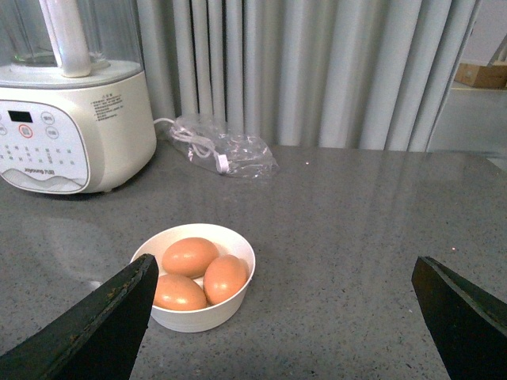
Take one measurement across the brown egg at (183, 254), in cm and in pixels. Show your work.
Actual span: about 4.9 cm
Edges: (166, 251), (212, 261)
Span in the image = sqrt((212 - 166)^2 + (261 - 251)^2) = 47 px
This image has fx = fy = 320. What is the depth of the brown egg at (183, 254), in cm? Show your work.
Distance = focal length * actual span / span in the image = 320 * 4.9 / 47 = 33.4 cm
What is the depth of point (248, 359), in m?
0.26
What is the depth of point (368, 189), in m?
0.53
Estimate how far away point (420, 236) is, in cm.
41.7
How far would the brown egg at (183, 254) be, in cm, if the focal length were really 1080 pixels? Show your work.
Distance = focal length * actual span / span in the image = 1080 * 4.9 / 47 = 112.6 cm
